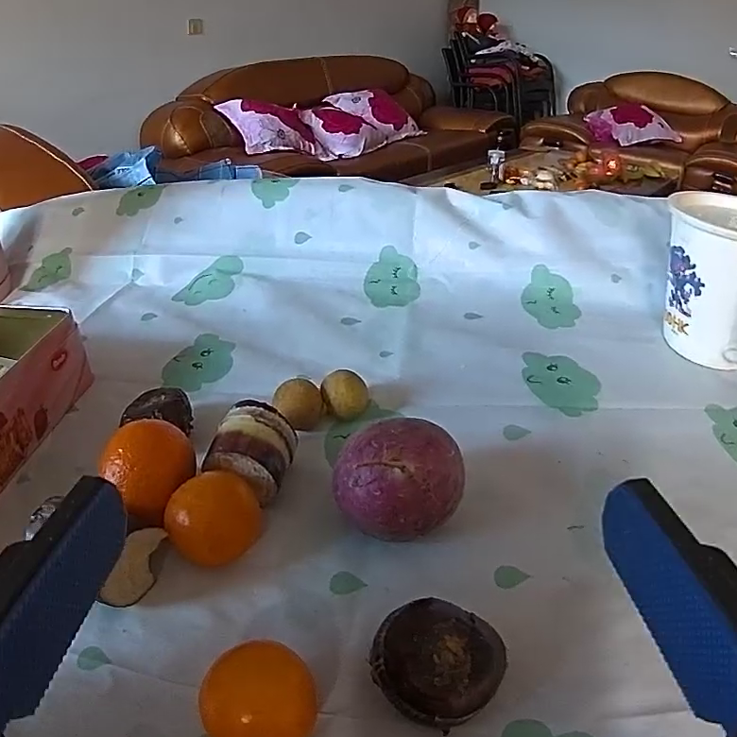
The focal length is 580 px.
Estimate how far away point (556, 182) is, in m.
1.918
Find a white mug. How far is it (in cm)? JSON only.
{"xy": [730, 247], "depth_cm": 28.8}
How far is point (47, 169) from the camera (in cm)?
128.8
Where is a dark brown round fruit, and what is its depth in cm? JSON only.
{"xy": [437, 659], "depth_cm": 14.8}
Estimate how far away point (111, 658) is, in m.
0.169
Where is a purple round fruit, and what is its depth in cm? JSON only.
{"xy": [400, 476], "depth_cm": 20.2}
